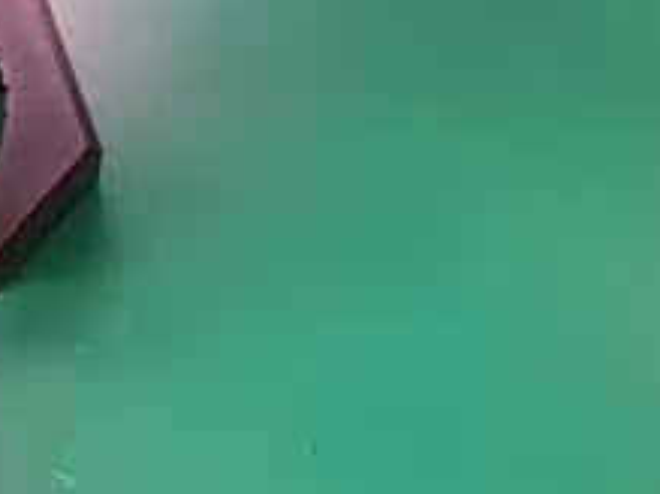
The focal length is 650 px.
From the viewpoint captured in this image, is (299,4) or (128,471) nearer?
(128,471)

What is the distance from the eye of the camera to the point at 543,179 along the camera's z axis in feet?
0.939

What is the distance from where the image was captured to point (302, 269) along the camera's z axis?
0.802 ft

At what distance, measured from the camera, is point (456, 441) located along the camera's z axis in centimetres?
26.1

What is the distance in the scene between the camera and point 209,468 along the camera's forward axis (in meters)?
0.226

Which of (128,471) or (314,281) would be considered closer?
(128,471)

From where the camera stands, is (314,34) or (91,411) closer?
(91,411)

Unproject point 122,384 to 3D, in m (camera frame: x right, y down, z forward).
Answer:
(-0.072, 0.048, 0.218)

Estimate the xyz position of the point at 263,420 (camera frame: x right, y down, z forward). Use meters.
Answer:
(-0.025, 0.063, 0.234)

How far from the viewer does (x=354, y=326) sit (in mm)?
250

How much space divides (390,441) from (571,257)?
0.109 m

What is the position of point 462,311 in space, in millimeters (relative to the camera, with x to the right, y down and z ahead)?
(51, 26, 267)

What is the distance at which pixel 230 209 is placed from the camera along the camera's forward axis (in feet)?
0.776

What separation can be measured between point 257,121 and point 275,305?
0.226ft

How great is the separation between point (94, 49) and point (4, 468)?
5.84 inches

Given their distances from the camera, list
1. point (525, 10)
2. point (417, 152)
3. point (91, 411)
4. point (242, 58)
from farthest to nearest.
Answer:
point (525, 10) > point (417, 152) > point (242, 58) > point (91, 411)

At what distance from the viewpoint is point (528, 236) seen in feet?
0.923

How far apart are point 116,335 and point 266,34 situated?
0.412 ft

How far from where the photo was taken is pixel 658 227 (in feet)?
0.996

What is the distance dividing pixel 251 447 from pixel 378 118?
134 millimetres

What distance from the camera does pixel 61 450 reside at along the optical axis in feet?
0.685

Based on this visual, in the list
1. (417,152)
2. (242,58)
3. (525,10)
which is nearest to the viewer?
(242,58)

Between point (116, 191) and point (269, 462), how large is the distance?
112 mm
